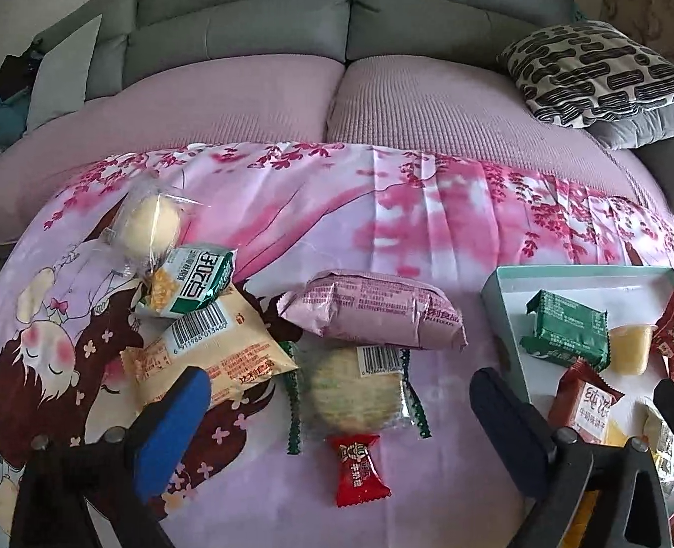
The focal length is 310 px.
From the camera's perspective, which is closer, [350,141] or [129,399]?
[129,399]

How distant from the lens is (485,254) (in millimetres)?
233

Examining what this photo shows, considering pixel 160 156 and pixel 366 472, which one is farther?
pixel 160 156

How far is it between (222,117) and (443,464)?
20.14 inches

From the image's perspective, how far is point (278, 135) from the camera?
0.396m

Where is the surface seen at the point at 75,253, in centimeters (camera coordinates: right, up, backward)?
(-26.2, 2.3, -22.4)

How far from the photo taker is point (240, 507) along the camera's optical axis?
127 millimetres

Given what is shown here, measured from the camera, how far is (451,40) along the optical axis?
2.056 ft

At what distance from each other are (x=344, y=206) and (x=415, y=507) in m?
0.234

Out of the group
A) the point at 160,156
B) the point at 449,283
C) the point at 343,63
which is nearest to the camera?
the point at 449,283

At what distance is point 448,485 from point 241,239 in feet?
0.757

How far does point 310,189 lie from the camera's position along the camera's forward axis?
0.917 feet

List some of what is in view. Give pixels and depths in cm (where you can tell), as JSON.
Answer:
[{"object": "beige barcode pack", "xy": [210, 353], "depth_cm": 14.7}, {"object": "green-white pack", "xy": [190, 281], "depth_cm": 19.0}, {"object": "clear-wrapped bun", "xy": [153, 226]}, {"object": "round cracker pack", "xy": [355, 391], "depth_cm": 15.4}, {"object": "grey sofa", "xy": [290, 4]}, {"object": "pink wrapped pack", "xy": [375, 311], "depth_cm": 15.7}]

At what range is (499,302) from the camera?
0.179m

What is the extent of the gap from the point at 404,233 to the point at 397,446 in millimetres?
163

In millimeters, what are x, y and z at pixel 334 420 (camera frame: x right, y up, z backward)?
(-1, -75, -144)

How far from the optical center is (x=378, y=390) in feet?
0.507

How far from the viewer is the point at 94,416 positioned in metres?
0.148
